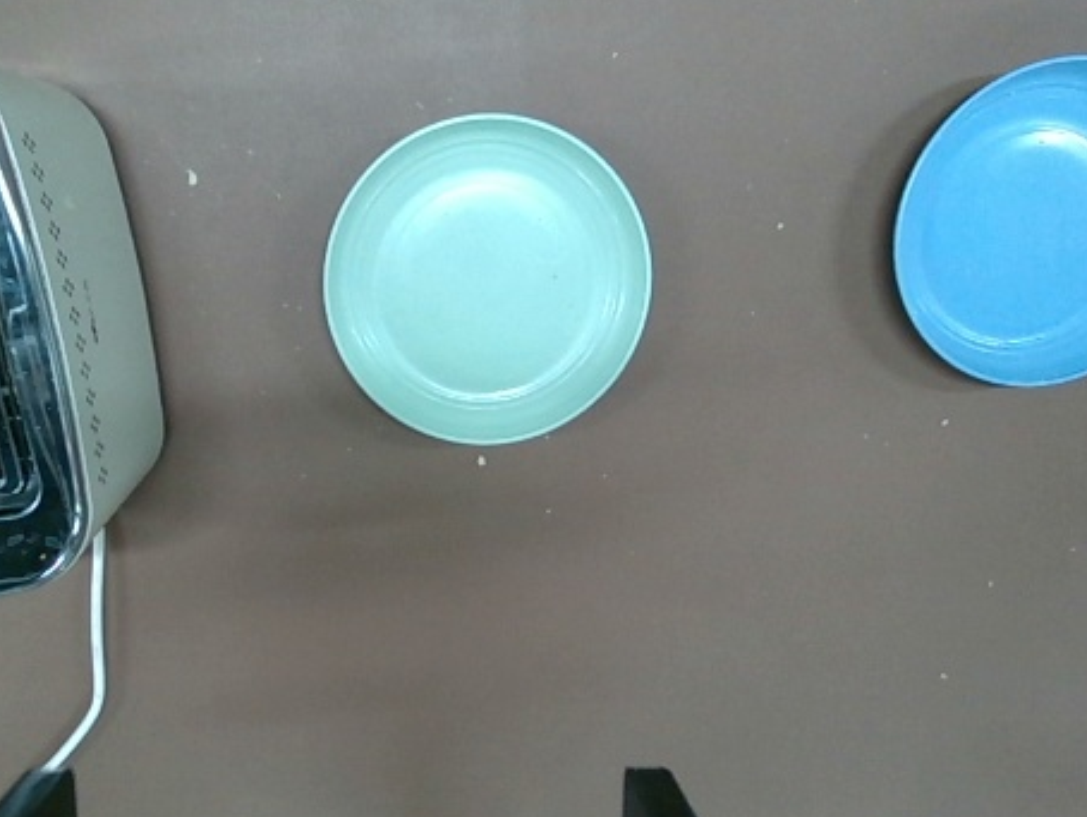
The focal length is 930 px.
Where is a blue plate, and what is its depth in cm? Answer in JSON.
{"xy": [1035, 212], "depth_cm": 57.3}
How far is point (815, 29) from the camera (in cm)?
55.1
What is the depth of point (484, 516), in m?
0.626
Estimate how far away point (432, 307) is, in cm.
58.1
